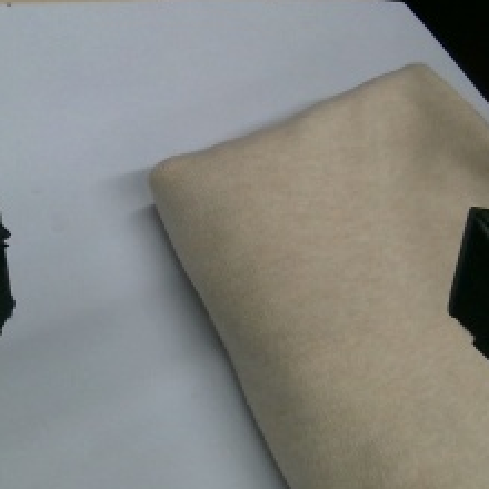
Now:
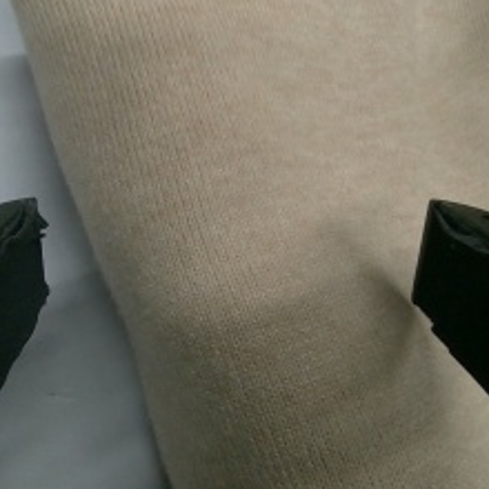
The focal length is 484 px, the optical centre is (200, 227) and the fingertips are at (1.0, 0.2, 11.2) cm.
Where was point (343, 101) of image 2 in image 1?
[334, 217]
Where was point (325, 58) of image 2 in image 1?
[321, 194]
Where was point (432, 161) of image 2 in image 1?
[393, 242]
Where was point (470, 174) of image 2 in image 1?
[419, 246]
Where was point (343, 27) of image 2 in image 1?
[330, 171]
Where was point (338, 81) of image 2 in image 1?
[330, 205]
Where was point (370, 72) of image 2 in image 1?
[349, 195]
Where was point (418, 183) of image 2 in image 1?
[384, 258]
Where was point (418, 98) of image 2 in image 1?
[383, 202]
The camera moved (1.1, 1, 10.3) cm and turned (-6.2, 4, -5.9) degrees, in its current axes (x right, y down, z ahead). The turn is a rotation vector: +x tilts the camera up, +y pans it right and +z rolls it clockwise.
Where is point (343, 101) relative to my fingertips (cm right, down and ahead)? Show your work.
Same point in image 1: (334, 217)
Lens distortion: small
Corrected for the turn = (334, 217) rotated by (6.2, -4, 5.9) degrees = (302, 177)
Shift in y = 177 − 101 = 76 px
Pixels from centre = 177 − 227 = -50 px
Depth = (focal length × move down − pixels from centre × move ahead) ÷ shift = (484 × 1 − (-50) × 10.3) ÷ 76 = (484 − (-515)) ÷ 76 = 999 ÷ 76 = 13.1 cm
Right of the camera = (x − centre x) × depth ÷ focal length = (343 − 200) × 13.1 ÷ 484 = 3.9 cm
Down from the camera = (y − centre y) × depth ÷ focal length = (101 − 227) × 13.1 ÷ 484 = -3.4 cm
From the fingertips = (right, down, depth) − fingertips = (3.9, -3.4, 13.1) − (1.0, 0.2, 11.2) = (2.9, -3.6, 1.9) cm
Between the fingers? no
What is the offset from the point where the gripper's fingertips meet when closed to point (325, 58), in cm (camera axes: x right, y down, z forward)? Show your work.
Same point in image 1: (321, 194)
Lens distortion: small
Corrected for the turn = (321, 194) rotated by (6.2, -4, 5.9) degrees = (292, 153)
Shift in y = 153 − 58 = 95 px
Pixels from centre = 153 − 227 = -74 px
Depth = (focal length × move down − pixels from centre × move ahead) ÷ shift = (484 × 1 − (-74) × 10.3) ÷ 95 = (484 − (-762.2)) ÷ 95 = 1246.2 ÷ 95 = 13.1 cm
Right of the camera = (x − centre x) × depth ÷ focal length = (325 − 200) × 13.1 ÷ 484 = 3.4 cm
Down from the camera = (y − centre y) × depth ÷ focal length = (58 − 227) × 13.1 ÷ 484 = -4.6 cm
From the fingertips = (right, down, depth) − fingertips = (3.4, -4.6, 13.1) − (1.0, 0.2, 11.2) = (2.4, -4.8, 1.9) cm
Between the fingers? no
